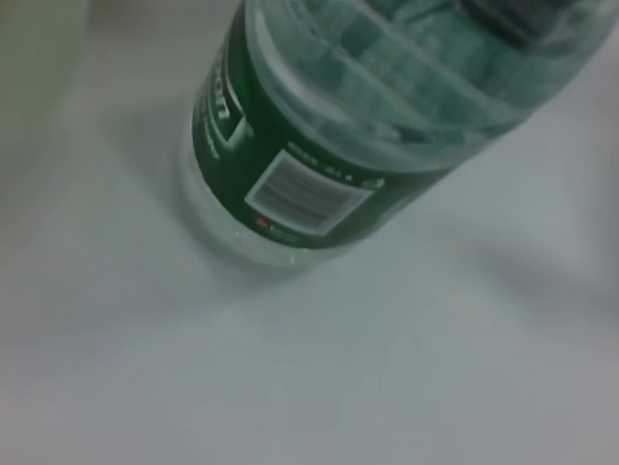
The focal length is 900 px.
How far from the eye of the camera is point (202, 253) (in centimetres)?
24.7

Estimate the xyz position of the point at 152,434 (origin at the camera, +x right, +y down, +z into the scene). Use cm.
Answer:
(-4.0, 5.1, 22.8)

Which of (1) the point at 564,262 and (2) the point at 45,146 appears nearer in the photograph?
(2) the point at 45,146

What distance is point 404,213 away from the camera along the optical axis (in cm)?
27.0

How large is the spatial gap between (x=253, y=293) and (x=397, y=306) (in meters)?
0.042

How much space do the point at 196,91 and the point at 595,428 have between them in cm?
15.0

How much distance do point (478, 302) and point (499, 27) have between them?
140 mm

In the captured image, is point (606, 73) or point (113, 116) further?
point (606, 73)

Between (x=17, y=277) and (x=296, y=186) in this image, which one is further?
(x=17, y=277)

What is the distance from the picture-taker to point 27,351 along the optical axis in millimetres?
224

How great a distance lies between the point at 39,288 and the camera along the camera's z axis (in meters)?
0.230

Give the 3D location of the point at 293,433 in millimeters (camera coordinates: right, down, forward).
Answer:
(-4, 53, 240)

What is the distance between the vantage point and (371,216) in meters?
0.206

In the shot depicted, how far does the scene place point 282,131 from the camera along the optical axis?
7.23 inches

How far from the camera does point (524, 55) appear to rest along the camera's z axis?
0.145 metres

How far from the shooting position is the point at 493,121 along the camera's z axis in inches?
6.40

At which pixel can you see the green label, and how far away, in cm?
(244,164), 20.3 cm
